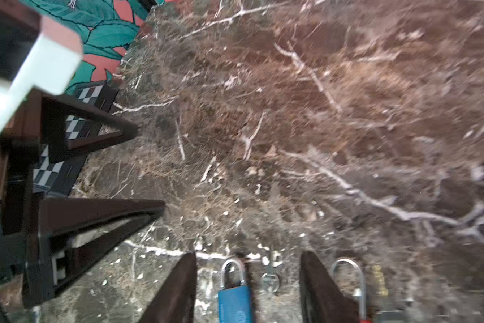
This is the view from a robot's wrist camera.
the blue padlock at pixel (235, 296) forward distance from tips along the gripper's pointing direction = 8.7 centimeters
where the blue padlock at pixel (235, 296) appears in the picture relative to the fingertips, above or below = below
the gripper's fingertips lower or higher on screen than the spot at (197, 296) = higher
